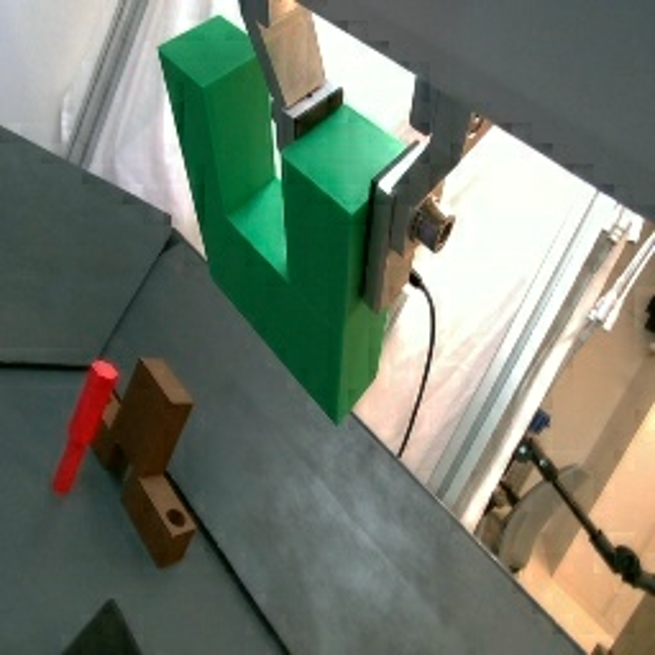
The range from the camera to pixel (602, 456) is 268.6 centimetres.
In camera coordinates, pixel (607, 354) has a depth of 273.8 centimetres.
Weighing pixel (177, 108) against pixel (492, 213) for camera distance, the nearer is pixel (177, 108).
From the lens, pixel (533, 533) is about 178.2 centimetres away.
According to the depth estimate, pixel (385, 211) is 11.2 centimetres from the camera.
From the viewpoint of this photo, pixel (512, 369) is 50.6 centimetres away.
